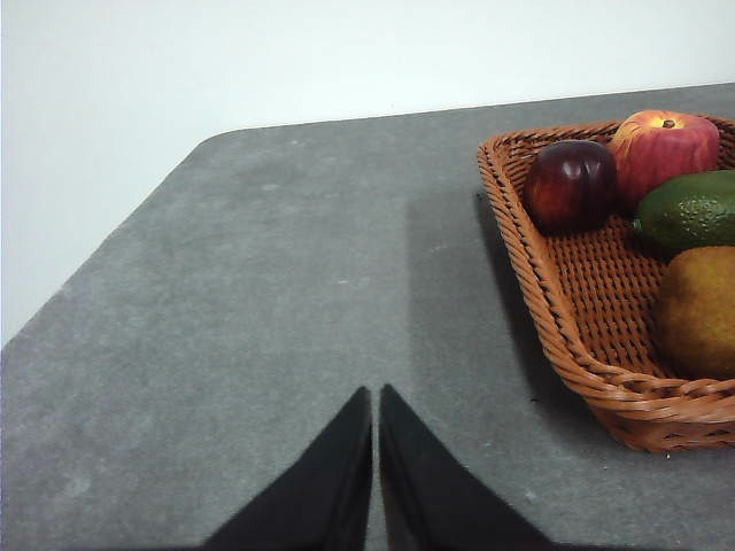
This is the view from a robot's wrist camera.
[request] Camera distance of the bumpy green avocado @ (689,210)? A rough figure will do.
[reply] 0.31 meters
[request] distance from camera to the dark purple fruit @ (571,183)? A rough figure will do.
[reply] 0.34 meters
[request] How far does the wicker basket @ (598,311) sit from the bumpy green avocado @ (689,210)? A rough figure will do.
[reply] 0.08 meters
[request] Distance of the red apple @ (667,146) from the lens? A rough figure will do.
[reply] 0.34 meters
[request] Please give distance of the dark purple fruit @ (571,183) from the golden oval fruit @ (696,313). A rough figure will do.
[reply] 0.13 meters
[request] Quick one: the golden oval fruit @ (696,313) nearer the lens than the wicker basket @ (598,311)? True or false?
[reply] True
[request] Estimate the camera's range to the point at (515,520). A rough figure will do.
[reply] 0.07 meters
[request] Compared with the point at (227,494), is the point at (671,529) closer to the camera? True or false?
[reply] True
